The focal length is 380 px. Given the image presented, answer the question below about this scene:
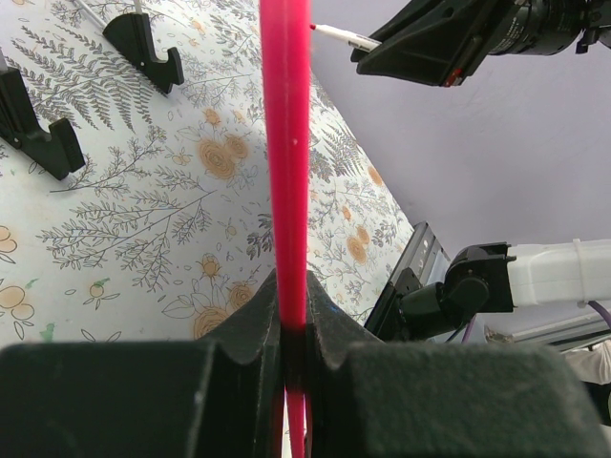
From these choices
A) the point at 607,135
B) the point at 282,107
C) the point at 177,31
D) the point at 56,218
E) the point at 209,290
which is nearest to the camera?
the point at 282,107

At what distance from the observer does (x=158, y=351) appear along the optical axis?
33 mm

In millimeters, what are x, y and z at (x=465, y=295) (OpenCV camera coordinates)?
(182, 68, 406)

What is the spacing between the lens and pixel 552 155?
59.8 centimetres

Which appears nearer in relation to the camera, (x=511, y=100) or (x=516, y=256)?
(x=516, y=256)

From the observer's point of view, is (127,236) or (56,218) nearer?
(56,218)

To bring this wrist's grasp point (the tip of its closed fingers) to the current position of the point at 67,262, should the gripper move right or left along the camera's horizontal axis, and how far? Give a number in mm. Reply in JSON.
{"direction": "left", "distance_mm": 135}

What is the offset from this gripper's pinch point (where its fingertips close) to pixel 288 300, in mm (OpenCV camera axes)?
(-1, -2, -62)

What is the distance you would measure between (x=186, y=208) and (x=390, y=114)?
1.630 ft

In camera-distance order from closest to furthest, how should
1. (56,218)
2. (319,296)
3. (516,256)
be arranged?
(319,296), (56,218), (516,256)

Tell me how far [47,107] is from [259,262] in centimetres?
19.9

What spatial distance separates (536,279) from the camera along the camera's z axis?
381 mm

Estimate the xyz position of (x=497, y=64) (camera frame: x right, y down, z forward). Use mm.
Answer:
(316, -266, 585)

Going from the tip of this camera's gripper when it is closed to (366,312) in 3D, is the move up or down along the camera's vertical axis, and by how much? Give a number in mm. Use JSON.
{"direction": "down", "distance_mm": 75}

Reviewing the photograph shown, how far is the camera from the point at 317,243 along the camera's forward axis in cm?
42.8

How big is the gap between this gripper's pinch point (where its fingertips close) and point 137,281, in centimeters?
14.4

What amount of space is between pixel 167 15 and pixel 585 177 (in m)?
0.650

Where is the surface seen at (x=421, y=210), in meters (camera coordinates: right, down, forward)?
(0.240, -0.043, 0.727)

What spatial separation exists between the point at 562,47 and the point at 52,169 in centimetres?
44.0

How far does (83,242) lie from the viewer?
23.2cm

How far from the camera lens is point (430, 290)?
0.460 m

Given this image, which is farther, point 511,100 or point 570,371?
point 511,100

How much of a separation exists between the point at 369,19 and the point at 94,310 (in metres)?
0.637

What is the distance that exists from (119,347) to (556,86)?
0.708 metres

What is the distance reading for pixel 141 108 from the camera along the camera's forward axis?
0.320 m

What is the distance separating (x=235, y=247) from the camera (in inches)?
12.91

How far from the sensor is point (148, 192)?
0.939 feet
